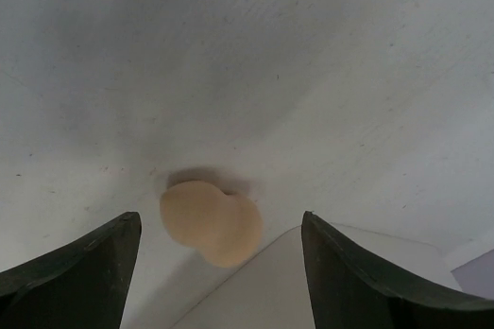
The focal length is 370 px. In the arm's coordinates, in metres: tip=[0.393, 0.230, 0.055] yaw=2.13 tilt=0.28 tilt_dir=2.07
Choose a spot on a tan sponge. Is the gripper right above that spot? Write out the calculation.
Tan sponge: pixel (212, 235)
Where the gripper would land: (200, 151)
Gap right in the image ≈ -0.003 m
Gap up in the image ≈ -0.027 m
Image right, in the arm's axes = (cos(yaw), sin(yaw)) = (cos(2.13), sin(2.13)) = (-0.531, 0.848)
Image up, in the arm's axes = (-sin(yaw), cos(yaw)) = (-0.848, -0.531)
Move = gap right * image right + gap up * image up = -0.003 * (-0.531, 0.848) + (-0.027) * (-0.848, -0.531) = (0.024, 0.012) m
Goal = tip + move = (0.393, 0.230) + (0.024, 0.012) = (0.417, 0.242) m
Distance to move = sqrt(0.024^2 + 0.012^2) = 0.027 m
Lined up (within 0.02 m)? 0.027 >= 0.02, so no
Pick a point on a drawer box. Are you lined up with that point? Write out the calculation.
Drawer box: pixel (250, 315)
Where the gripper would land: (200, 151)
Gap right in the image ≈ 0.018 m
Gap up in the image ≈ -0.139 m
Image right, in the arm's axes = (cos(yaw), sin(yaw)) = (cos(2.13), sin(2.13)) = (-0.531, 0.848)
Image up, in the arm's axes = (-sin(yaw), cos(yaw)) = (-0.848, -0.531)
Move = gap right * image right + gap up * image up = 0.018 * (-0.531, 0.848) + (-0.139) * (-0.848, -0.531) = (0.108, 0.089) m
Goal = tip + move = (0.393, 0.230) + (0.108, 0.089) = (0.501, 0.319) m
Distance to move = sqrt(0.108^2 + 0.089^2) = 0.140 m
Lined up (within 0.02 m)? 0.140 >= 0.02, so no
